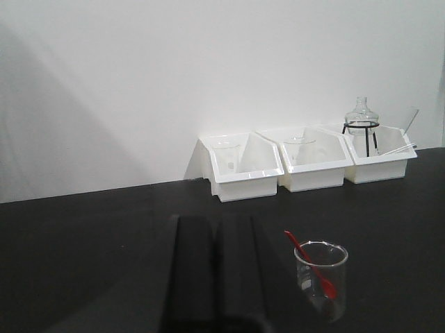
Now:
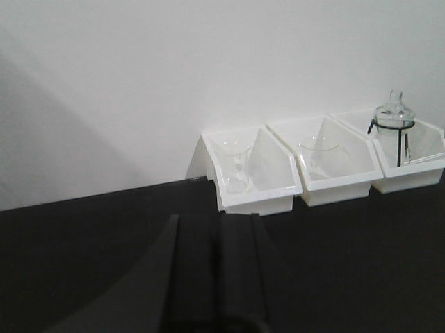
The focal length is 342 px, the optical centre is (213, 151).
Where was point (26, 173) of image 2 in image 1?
[44, 165]
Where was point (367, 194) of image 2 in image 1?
[341, 184]
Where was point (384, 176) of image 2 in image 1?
[355, 164]
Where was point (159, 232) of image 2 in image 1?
[159, 209]
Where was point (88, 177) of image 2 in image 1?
[98, 173]
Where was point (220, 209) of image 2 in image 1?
[213, 194]
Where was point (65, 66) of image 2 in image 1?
[88, 73]
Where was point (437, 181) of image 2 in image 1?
[403, 174]
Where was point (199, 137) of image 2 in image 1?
[197, 141]
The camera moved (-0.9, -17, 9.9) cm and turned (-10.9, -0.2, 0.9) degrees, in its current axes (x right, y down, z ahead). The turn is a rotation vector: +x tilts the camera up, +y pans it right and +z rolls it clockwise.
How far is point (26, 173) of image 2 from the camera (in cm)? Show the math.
In image 1: (44, 165)
Lens distortion: small
Corrected for the turn = (44, 165) rotated by (10.9, 0.2, -0.9) degrees = (44, 102)
Parallax in y = 102 - 173 = -71 px
Pixels from centre = 102 - 151 = -49 px
Depth = (focal length * move down - pixels from centre * move ahead) / parallax = (342 * (-17) - (-49) * 9.9) / (-71) = (-5814 - (-485.1)) / (-71) = -5328.9 / (-71) = 75.1 cm
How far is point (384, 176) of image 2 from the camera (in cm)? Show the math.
In image 1: (355, 164)
Lens distortion: small
Corrected for the turn = (355, 164) rotated by (10.9, 0.2, -0.9) degrees = (358, 96)
Parallax in y = 96 - 176 = -80 px
Pixels from centre = 96 - 151 = -55 px
Depth = (focal length * move down - pixels from centre * move ahead) / parallax = (342 * (-17) - (-55) * 9.9) / (-80) = (-5814 - (-544.5)) / (-80) = -5269.5 / (-80) = 65.9 cm
